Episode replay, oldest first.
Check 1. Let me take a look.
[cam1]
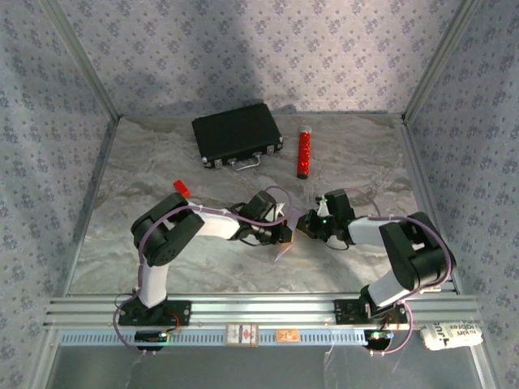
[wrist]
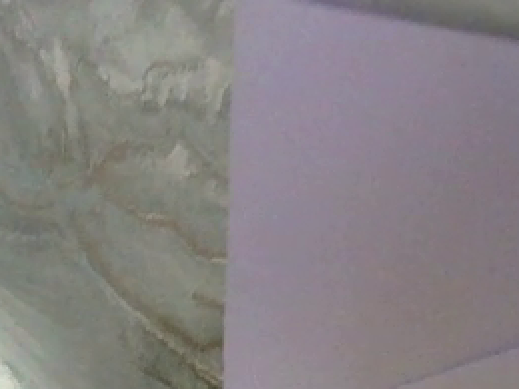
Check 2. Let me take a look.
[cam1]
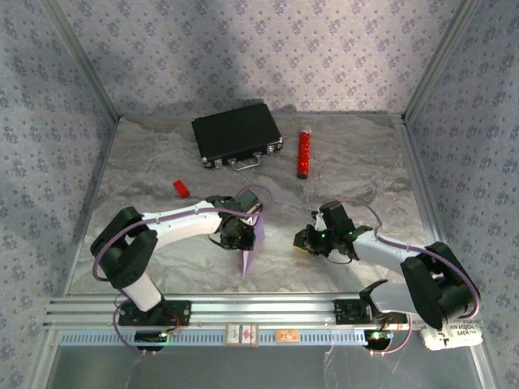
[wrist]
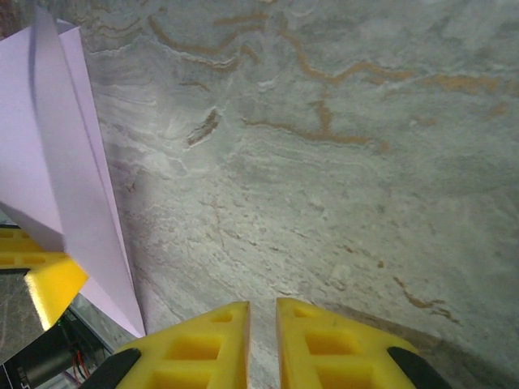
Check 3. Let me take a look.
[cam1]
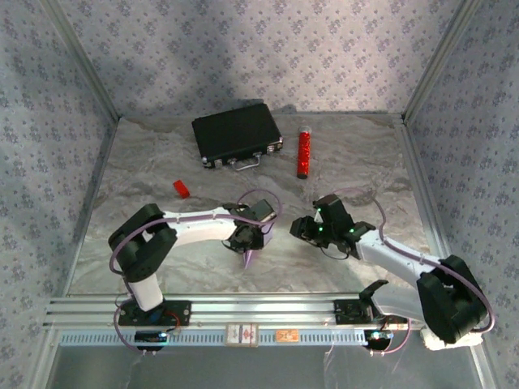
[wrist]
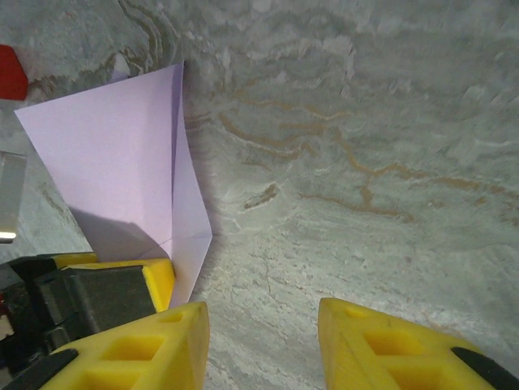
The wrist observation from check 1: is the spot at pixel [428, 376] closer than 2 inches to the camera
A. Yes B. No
B. No
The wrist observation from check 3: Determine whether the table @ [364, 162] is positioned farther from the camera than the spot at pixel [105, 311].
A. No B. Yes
A. No
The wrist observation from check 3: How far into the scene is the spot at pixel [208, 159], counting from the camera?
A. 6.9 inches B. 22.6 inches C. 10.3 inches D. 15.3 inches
A. 6.9 inches
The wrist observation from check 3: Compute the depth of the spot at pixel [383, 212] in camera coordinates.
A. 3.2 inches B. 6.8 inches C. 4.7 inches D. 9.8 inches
C. 4.7 inches
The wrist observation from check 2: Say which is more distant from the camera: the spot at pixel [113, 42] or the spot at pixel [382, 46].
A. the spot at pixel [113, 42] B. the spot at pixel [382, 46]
A. the spot at pixel [113, 42]
